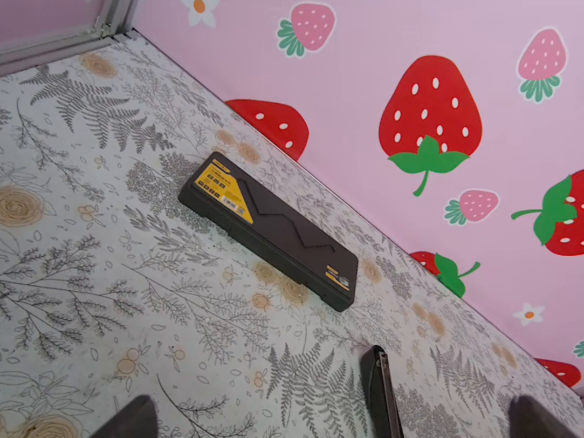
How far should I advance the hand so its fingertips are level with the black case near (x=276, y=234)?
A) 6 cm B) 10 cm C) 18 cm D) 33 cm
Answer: D)
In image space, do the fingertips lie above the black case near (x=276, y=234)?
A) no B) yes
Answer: A)
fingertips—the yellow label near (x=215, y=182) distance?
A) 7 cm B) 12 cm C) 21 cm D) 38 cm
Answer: D)
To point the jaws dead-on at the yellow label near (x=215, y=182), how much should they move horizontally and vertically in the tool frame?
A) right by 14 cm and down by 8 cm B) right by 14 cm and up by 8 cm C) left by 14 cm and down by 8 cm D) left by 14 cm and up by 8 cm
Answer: C)
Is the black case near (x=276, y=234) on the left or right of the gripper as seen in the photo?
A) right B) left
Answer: B)
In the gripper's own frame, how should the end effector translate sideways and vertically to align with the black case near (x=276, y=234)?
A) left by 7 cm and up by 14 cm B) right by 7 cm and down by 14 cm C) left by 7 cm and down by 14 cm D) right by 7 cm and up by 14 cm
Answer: C)
